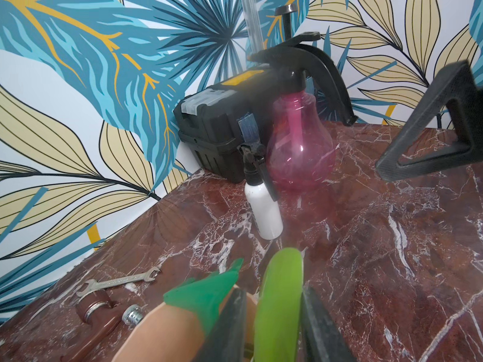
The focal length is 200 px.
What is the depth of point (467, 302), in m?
0.246
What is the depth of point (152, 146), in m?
0.527
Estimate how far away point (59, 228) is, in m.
0.410
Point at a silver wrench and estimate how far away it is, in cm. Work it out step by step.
Location: (148, 277)
Edges: (86, 288), (159, 271)
Size in the image = √((159 − 86)² + (288 − 271)²) = 75 px
Real size ≈ 13.3 cm
Distance from the camera = focal length × real size / size in the image = 200 × 13.3 / 75 = 35.5 cm
